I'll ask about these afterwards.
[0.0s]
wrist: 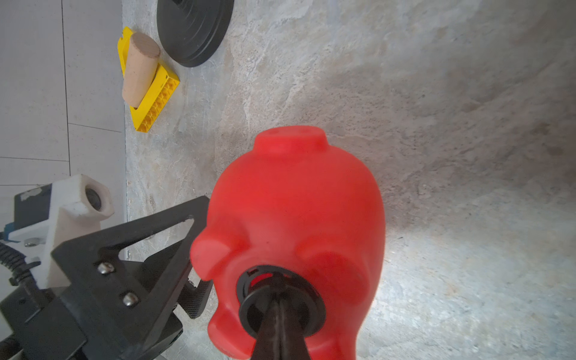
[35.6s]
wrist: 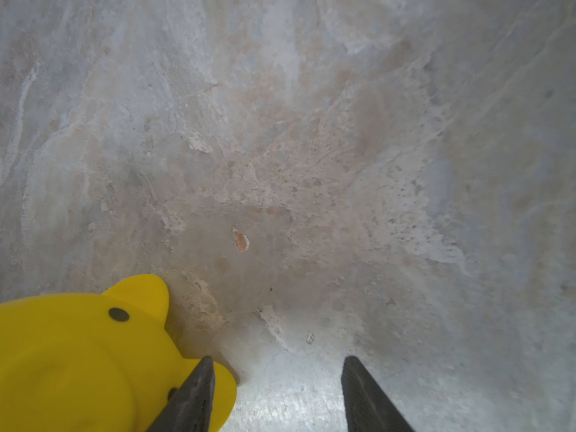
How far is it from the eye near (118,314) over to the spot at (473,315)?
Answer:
0.148 m
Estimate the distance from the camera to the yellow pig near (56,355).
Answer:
0.078 m
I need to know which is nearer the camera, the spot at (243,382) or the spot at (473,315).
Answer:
the spot at (473,315)
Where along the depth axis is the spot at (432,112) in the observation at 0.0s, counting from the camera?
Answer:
0.140 m
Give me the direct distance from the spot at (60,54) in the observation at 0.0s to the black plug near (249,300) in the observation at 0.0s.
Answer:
0.523 m
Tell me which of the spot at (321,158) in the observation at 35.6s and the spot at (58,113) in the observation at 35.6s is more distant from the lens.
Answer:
the spot at (58,113) in the observation at 35.6s
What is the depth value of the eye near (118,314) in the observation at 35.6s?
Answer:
0.102 m
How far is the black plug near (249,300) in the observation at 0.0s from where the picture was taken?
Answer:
0.082 m
